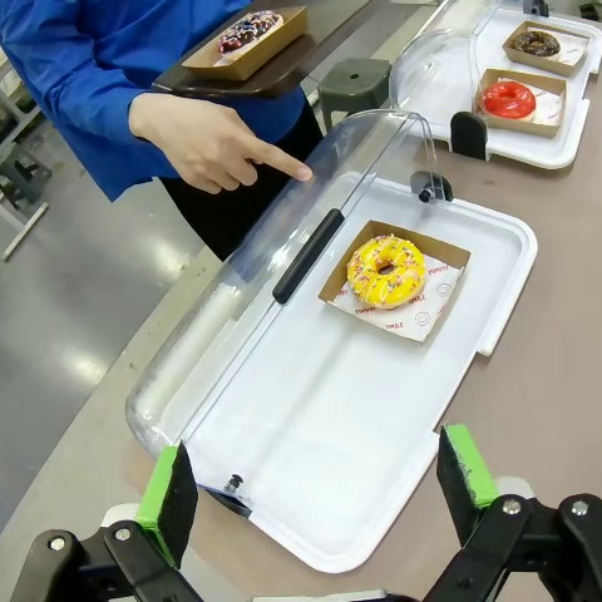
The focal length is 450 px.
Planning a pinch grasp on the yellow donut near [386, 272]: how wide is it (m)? Roughly 0.090 m.
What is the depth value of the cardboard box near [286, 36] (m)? The depth is 0.461 m.
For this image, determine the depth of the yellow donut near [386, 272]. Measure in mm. Maybe 550 mm.
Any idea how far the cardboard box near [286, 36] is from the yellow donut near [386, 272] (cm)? Straight line: 31.0 cm.
